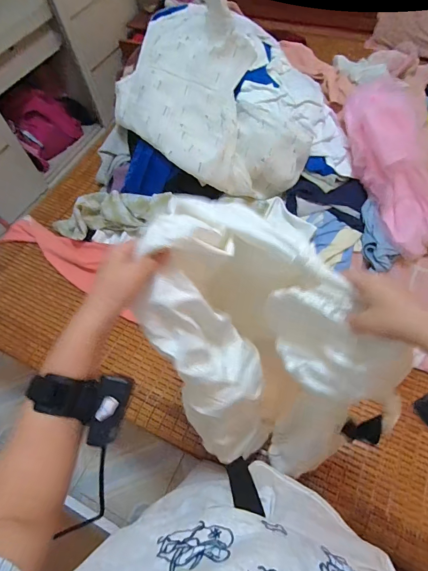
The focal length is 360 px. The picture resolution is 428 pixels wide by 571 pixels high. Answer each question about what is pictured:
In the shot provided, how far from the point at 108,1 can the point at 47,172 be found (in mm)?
985

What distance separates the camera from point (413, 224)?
3.095 feet

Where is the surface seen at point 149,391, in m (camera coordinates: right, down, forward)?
(-0.161, 0.263, 0.885)

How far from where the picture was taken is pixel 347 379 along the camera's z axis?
1.508 feet

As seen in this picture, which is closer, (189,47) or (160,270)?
(160,270)

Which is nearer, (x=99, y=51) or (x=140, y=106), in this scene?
(x=140, y=106)

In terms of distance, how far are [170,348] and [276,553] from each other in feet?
0.780

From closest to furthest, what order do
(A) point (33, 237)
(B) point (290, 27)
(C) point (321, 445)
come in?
(C) point (321, 445), (A) point (33, 237), (B) point (290, 27)

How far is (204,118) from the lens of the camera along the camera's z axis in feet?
3.195

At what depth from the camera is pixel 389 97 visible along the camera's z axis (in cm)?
100.0

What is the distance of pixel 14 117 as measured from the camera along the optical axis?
1915mm

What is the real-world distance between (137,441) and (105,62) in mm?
2071

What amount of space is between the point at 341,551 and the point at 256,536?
0.167 m

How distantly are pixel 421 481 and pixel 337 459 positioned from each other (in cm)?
17.6

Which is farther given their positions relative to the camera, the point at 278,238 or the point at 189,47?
the point at 189,47

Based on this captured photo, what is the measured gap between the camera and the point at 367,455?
776 mm

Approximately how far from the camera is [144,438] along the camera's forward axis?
1.402 m

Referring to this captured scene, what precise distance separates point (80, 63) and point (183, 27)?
4.144 ft

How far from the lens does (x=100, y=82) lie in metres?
2.118

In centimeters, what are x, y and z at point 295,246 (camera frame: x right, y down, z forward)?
(9.8, -4.7, 42.5)

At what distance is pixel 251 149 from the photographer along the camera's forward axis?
95.7 cm

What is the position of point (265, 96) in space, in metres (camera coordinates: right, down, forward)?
(0.141, -0.518, 0.971)

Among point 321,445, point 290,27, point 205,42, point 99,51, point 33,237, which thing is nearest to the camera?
point 321,445
